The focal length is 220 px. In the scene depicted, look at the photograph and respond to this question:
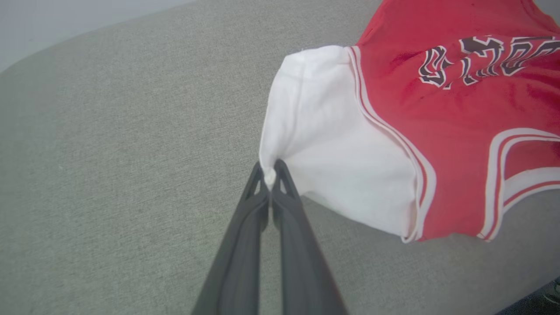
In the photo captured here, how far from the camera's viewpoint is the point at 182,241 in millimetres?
179

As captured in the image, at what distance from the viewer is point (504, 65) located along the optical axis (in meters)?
0.220

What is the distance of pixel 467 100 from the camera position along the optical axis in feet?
0.686

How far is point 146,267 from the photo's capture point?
172 mm

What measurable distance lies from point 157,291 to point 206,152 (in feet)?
0.402

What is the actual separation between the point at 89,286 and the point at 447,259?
302 millimetres

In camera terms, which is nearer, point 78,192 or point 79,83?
point 78,192

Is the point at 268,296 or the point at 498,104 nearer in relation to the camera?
the point at 268,296

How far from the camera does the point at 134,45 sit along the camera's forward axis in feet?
0.970

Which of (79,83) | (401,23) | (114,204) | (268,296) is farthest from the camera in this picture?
(79,83)

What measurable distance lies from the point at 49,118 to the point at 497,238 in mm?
492

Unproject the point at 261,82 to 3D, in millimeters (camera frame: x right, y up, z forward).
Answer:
(-20, 75, 243)

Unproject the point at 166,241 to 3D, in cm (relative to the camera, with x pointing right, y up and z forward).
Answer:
(-9.6, -7.9, 17.9)

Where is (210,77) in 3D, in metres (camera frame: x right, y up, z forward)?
(-0.080, 0.083, 0.251)

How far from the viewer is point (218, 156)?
0.207 m

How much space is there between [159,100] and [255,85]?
0.110 meters

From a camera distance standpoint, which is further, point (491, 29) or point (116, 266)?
point (491, 29)

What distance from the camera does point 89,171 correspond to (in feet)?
0.681

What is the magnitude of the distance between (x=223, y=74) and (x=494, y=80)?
0.296 m

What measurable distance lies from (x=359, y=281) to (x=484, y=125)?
0.609 feet

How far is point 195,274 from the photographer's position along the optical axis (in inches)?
6.70

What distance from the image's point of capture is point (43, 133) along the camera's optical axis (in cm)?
23.6

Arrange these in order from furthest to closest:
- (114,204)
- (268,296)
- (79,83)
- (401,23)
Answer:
(79,83) > (401,23) > (114,204) > (268,296)
